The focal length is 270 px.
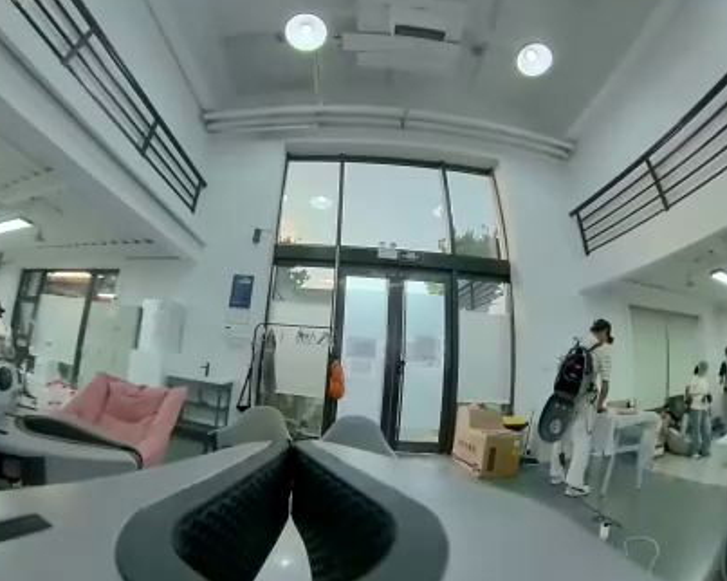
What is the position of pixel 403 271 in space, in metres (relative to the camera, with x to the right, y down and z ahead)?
(0.555, -0.262, 3.882)

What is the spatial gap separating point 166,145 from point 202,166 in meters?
0.90

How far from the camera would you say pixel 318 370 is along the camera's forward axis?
10.865ft

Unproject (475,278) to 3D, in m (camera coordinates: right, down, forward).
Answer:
(1.628, -0.174, 4.001)

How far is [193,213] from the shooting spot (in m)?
3.30

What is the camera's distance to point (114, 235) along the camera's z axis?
9.124 ft

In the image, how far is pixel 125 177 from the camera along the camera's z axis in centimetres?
180.6

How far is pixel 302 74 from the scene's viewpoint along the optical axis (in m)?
3.57

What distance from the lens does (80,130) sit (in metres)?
1.23

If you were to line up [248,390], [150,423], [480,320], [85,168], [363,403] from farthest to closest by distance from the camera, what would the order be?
[480,320] > [363,403] > [248,390] > [85,168] > [150,423]

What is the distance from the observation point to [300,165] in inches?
159.58

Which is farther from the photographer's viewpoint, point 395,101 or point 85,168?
point 395,101

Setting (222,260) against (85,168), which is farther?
(222,260)

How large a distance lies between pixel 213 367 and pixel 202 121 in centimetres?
370.1

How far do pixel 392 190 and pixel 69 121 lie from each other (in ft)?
13.09

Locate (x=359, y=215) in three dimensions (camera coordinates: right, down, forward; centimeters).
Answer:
(-3.2, -109.0, 396.3)

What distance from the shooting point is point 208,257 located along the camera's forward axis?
3.28 m

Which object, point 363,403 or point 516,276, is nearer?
point 363,403

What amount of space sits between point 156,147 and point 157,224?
38.30 inches

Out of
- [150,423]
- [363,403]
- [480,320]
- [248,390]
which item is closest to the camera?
[150,423]

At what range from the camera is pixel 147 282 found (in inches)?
120.39

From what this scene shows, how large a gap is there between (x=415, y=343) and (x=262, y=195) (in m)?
2.98

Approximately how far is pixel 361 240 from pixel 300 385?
2.13 metres
